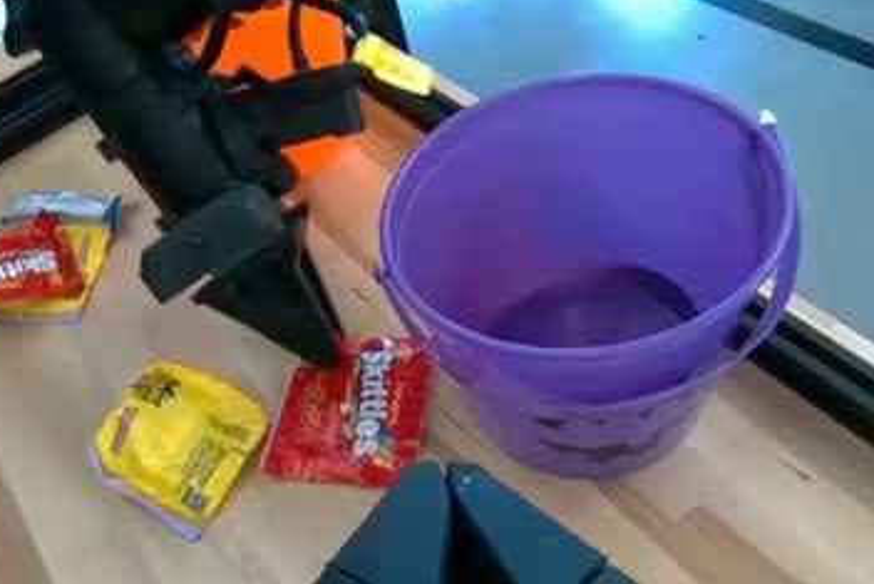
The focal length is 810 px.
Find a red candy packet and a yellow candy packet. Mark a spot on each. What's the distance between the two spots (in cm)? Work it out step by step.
Red candy packet: at (351, 421), depth ≈ 38.9 cm
Yellow candy packet: at (180, 433), depth ≈ 39.3 cm
Difference across the image ≈ 8.4 cm
Depth difference = 39.3 - 38.9 = 0.4 cm
Total distance = sqrt(difference across the image^2 + depth difference^2) = sqrt(8.4^2 + 0.4^2) = 8.4 cm
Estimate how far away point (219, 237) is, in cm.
30.2
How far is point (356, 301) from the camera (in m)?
0.44
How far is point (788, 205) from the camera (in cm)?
26.8
